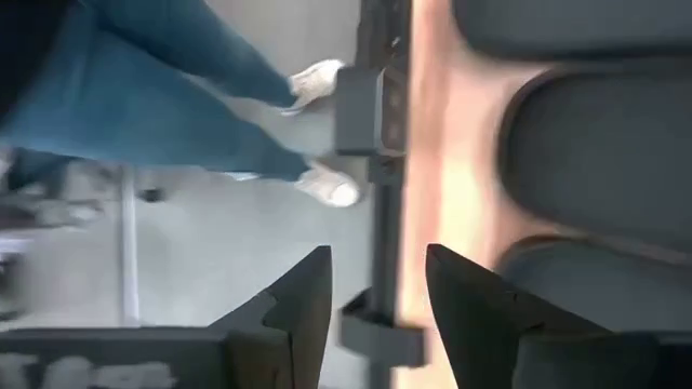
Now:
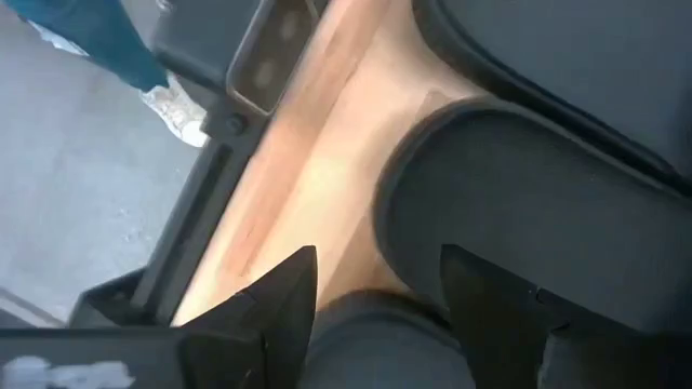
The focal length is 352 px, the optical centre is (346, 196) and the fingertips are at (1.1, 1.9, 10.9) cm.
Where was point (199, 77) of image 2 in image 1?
[362, 150]
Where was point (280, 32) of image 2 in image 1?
[390, 104]
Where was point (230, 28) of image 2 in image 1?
[367, 117]
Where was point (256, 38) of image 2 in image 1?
[382, 115]
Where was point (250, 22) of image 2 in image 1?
[375, 106]
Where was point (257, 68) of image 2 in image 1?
[388, 129]
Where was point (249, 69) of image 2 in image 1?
[385, 133]
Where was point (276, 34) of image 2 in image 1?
[388, 105]
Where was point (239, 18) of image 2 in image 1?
[368, 107]
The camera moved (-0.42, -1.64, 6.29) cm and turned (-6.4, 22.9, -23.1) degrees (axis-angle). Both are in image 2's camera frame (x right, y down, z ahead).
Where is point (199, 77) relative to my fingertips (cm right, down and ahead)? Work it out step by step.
Same point in image 1: (362, 150)
Lens distortion: small
Corrected for the turn = (362, 150) rotated by (6.4, -22.9, 23.1) degrees = (246, 87)
Shift in x = 246 - 199 = 47 px
Pixels from centre = 246 - 346 = -100 px
Depth = (focal length * move right - pixels from centre * move ahead) / shift = (352 * (-0.42) - (-100) * 6.29) / 47 = (-147.84 - (-629)) / 47 = 481.16 / 47 = 10.2 cm
Right of the camera = (x - centre x) * depth / focal length = (199 - 346) * 10.2 / 352 = -4.3 cm
Down from the camera = (y - centre y) * depth / focal length = (77 - 196) * 10.2 / 352 = -3.4 cm
From the fingertips = (right, down, depth) - fingertips = (-4.3, -3.4, 10.2) - (1.1, 1.9, 10.9) = (-5.4, -5.3, -0.7) cm
Would the fingertips close on that exact spot? no
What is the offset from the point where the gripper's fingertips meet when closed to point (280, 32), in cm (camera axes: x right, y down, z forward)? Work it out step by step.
Same point in image 1: (390, 104)
Lens distortion: small
Corrected for the turn = (390, 104) rotated by (6.4, -22.9, 23.1) degrees = (293, 57)
Shift in y = 57 - 32 = 25 px
Pixels from centre = 57 - 196 = -139 px
Depth = (focal length * move down - pixels from centre * move ahead) / shift = (352 * (-1.64) - (-139) * 6.29) / 25 = (-577.28 - (-874.31)) / 25 = 297.03 / 25 = 11.9 cm
Right of the camera = (x - centre x) * depth / focal length = (280 - 346) * 11.9 / 352 = -2.2 cm
Down from the camera = (y - centre y) * depth / focal length = (32 - 196) * 11.9 / 352 = -5.5 cm
From the fingertips = (right, down, depth) - fingertips = (-2.2, -5.5, 11.9) - (1.1, 1.9, 10.9) = (-3.3, -7.4, 1.0) cm
Would the fingertips close on that exact spot? no
